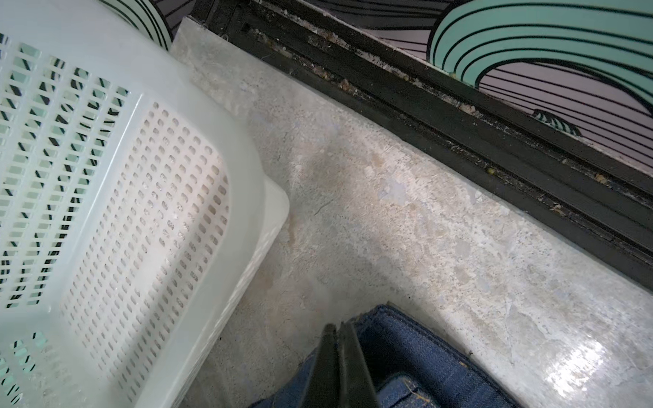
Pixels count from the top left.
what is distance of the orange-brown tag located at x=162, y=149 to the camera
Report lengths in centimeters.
Not in frame.
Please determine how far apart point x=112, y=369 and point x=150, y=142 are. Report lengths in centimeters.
~21.0 centimeters.
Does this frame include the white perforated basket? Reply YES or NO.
YES.
